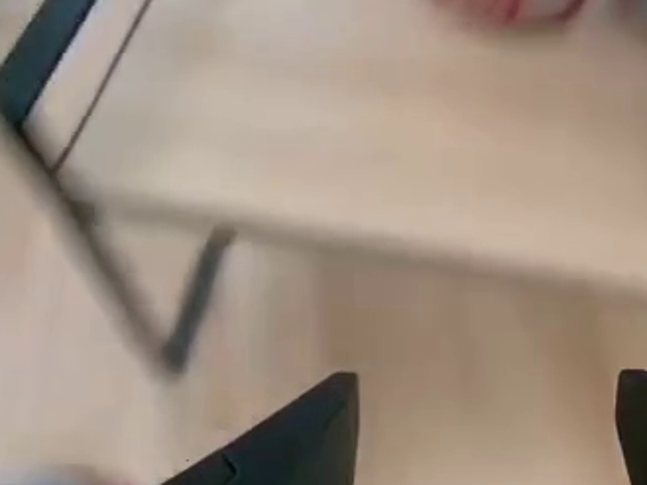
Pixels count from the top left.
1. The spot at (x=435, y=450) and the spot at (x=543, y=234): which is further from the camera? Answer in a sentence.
It would be the spot at (x=435, y=450).
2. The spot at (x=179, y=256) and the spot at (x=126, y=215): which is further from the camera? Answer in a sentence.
It would be the spot at (x=179, y=256).
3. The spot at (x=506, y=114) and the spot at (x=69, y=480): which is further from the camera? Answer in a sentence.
It would be the spot at (x=69, y=480).
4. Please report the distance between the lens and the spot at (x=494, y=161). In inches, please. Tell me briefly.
Approximately 7.6 inches.
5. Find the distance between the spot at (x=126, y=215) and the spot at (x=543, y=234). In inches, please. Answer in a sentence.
It's about 4.7 inches.
